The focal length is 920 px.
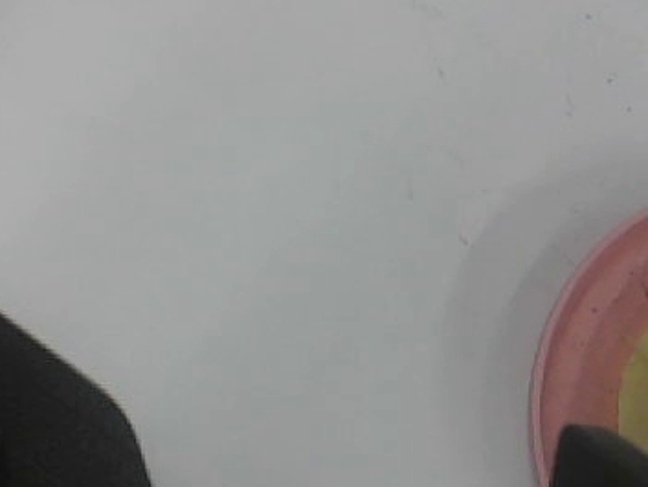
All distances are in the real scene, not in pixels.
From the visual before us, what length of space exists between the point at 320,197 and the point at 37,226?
11.7cm

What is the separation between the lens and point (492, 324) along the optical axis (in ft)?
1.224

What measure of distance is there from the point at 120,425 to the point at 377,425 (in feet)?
0.327

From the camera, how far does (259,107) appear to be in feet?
1.310

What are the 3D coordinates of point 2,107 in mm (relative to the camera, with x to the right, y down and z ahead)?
(-137, -58, 389)

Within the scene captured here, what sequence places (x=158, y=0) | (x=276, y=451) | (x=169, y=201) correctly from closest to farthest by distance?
(x=276, y=451)
(x=169, y=201)
(x=158, y=0)

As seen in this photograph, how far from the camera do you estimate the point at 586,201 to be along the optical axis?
39.7cm

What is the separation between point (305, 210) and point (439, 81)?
0.087 metres

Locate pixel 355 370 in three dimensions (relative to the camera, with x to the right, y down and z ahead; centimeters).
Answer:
(1.2, 5.0, 36.1)

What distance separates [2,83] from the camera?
39.3 cm

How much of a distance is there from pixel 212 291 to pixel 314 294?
0.042m

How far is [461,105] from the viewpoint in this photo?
1.340 feet

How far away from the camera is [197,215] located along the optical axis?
14.90 inches

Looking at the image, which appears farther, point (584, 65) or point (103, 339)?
point (584, 65)

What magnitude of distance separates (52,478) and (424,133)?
31.87 inches

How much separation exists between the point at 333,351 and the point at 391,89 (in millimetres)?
123

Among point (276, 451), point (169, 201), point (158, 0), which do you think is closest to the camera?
point (276, 451)

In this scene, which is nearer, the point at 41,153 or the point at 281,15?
the point at 41,153

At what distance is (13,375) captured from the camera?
42.54 inches

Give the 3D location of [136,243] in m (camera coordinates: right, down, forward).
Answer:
(-0.077, 0.000, 0.372)

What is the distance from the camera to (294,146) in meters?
0.394

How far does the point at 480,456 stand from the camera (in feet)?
1.158

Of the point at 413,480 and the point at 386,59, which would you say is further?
the point at 386,59
